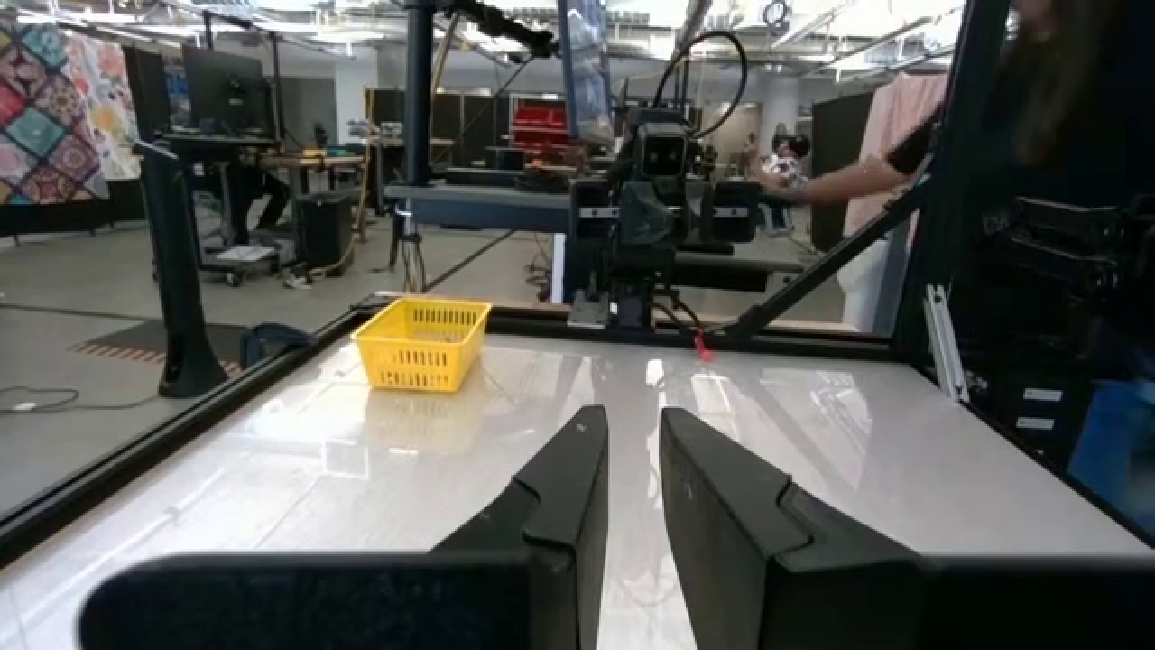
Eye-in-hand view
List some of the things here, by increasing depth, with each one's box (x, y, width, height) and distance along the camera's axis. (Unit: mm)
- yellow plastic basket: [352, 298, 139, 94]; 585 mm
- black desk: [384, 182, 186, 85]; 1207 mm
- black floor mat: [70, 320, 175, 54]; 3227 mm
- black computer monitor: [182, 45, 92, 92]; 3798 mm
- black desk: [161, 132, 119, 153]; 3954 mm

